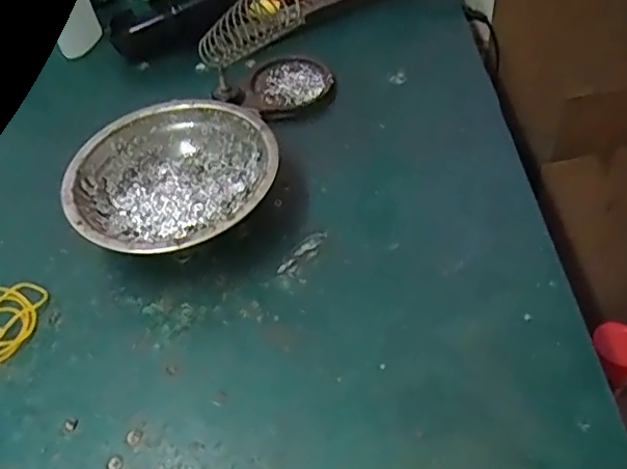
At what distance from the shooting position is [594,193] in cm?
82.8

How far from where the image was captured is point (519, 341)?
0.303m

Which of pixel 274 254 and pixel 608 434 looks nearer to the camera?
pixel 608 434

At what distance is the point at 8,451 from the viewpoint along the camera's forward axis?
0.937 ft

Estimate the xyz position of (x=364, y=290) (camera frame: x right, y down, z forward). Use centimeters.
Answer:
(2.9, 3.2, 33.1)

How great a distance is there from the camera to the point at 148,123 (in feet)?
1.269

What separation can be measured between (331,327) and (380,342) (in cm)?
2.8

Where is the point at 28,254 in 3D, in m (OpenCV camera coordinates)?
(-0.180, 0.013, 0.368)

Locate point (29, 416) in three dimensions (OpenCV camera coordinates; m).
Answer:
(-0.145, 0.093, 0.297)

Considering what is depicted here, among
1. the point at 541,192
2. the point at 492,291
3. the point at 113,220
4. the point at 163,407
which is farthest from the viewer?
the point at 541,192

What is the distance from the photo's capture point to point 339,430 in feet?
0.914

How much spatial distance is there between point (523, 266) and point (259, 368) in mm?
159

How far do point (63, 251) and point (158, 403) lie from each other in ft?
0.425

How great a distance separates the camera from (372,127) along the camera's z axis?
41.2 cm

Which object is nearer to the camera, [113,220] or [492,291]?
[492,291]

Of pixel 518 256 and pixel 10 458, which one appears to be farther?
pixel 518 256

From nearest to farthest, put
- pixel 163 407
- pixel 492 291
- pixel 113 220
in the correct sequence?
pixel 163 407 → pixel 492 291 → pixel 113 220

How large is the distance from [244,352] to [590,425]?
0.171 meters

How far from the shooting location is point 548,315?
308 mm

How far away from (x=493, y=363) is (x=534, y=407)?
28 mm

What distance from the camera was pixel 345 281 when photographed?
13.19 inches

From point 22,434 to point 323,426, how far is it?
15.1 centimetres

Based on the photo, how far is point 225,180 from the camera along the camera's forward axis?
14.93 inches
